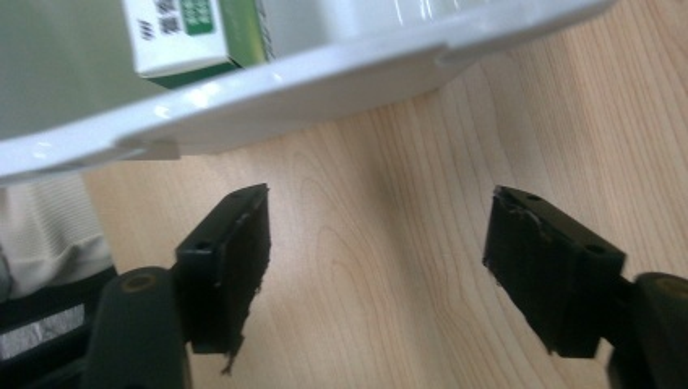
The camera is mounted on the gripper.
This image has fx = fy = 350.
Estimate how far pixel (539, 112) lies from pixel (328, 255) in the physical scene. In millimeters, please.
144 mm
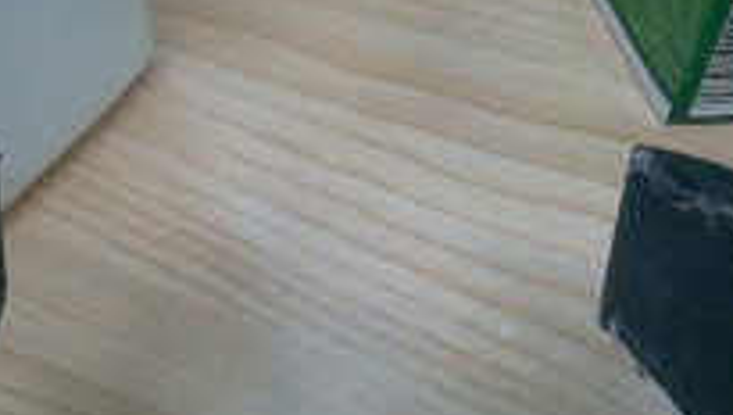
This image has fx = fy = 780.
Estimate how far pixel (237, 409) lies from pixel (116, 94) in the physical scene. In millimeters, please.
77 mm
